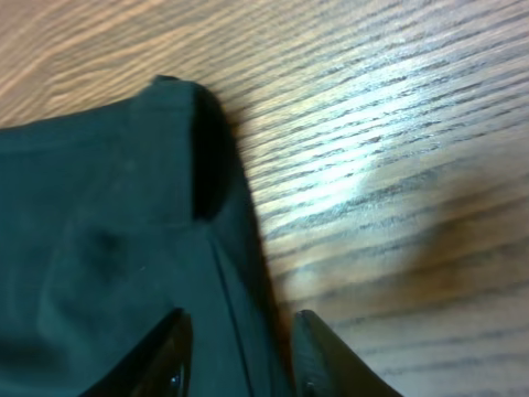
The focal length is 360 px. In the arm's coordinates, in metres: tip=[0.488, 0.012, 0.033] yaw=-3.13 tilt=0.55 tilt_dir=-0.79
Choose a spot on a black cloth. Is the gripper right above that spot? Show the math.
Black cloth: at (73, 227)
Going straight down, the gripper lands at: (282, 287)
Gap right in the image ≈ -0.104 m
Gap up in the image ≈ 0.016 m
Image right, in the arm's axes = (cos(yaw), sin(yaw)) = (cos(-3.13), sin(-3.13)) = (-1.000, -0.012)
Image up, in the arm's axes = (-sin(yaw), cos(yaw)) = (0.012, -1.000)
Move = gap right × image right + gap up × image up = -0.104 × (-1.000, -0.012) + 0.016 × (0.012, -1.000) = (0.104, -0.015) m
Goal = tip + move = (0.488, 0.012) + (0.104, -0.015) = (0.592, -0.003) m
Distance to move = √(0.104² + (-0.015)²) = 0.105 m
Lined up (within 0.02 m)? 0.105 ≥ 0.02, so no
